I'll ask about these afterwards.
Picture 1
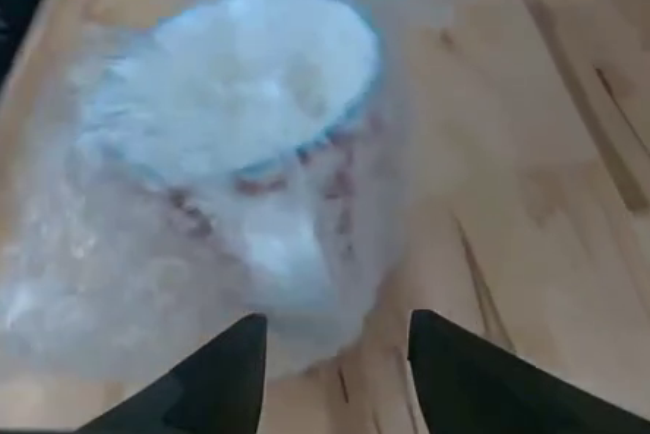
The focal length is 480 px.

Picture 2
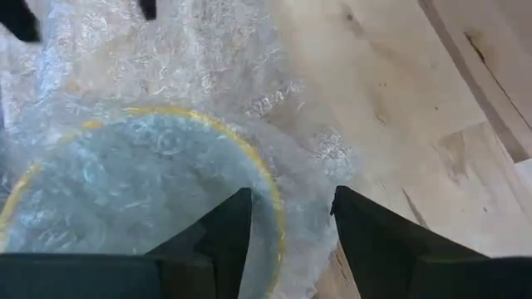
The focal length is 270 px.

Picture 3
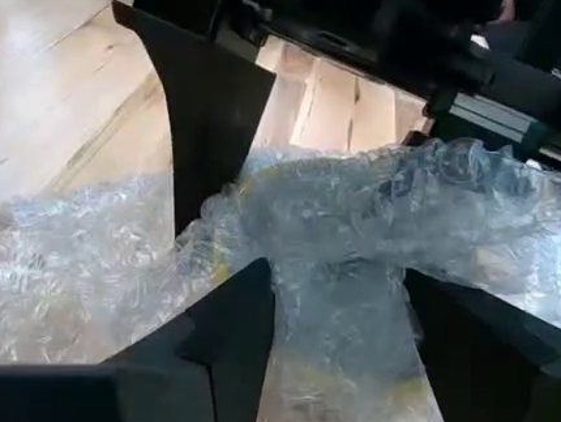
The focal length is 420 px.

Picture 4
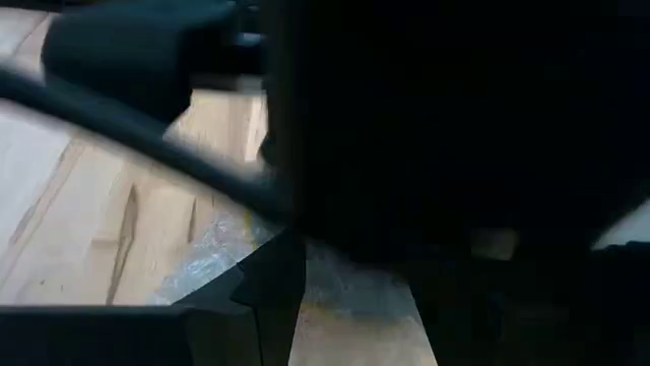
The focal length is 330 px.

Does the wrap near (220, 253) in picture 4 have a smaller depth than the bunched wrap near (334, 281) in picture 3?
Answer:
No.
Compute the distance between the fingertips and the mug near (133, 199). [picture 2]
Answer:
About 69 mm.
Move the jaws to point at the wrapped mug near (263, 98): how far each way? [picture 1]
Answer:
Left 19 mm / up 48 mm.
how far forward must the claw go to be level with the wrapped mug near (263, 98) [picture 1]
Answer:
About 48 mm.
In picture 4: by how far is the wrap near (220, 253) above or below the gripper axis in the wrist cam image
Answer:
Down 57 mm.
